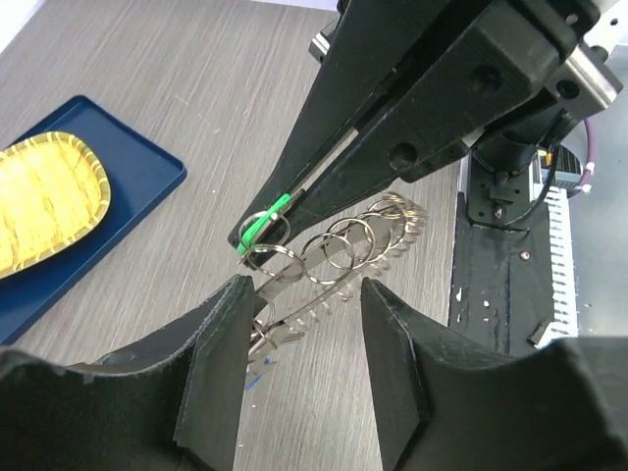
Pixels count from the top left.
> For this image, determine the depth of the spot at pixel (x=544, y=215).
0.444 meters
> Estimate how far from the lens the spot at pixel (x=392, y=36) is.
0.099 meters
> Depth ordering question: the spot at pixel (x=334, y=366) in front of the spot at pixel (x=479, y=350) relative to the camera? True or false?
False
> Determine whether the spot at pixel (x=130, y=309) is positioned at a distance of less than 0.86 meters from the camera. True or false?
True
> What's the camera depth reading for the spot at pixel (x=287, y=16)?
0.617 meters
> Tell me the distance between the camera and the spot at pixel (x=496, y=160).
0.447 meters
